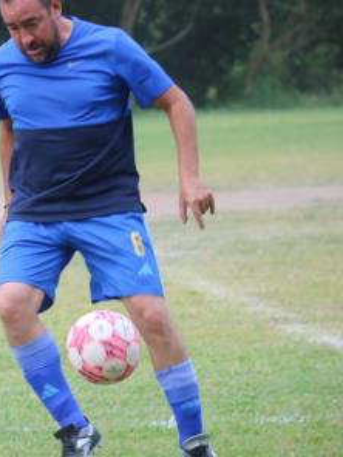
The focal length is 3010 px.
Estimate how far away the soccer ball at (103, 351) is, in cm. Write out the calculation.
Edge pixels: (103, 309), (103, 384)
Real size ≈ 27.1 cm
Size in pixels = 384 − 309 = 75 px
Distance = focal length × real size / size in pixels = 3010 × 27.1 / 75 = 1087.6 cm
